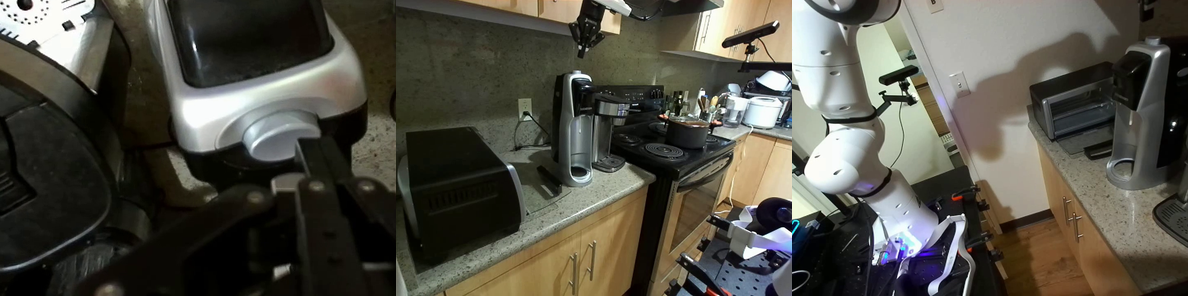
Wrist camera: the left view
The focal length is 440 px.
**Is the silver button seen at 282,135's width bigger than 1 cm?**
Yes

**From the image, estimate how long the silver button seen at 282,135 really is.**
3.8 cm

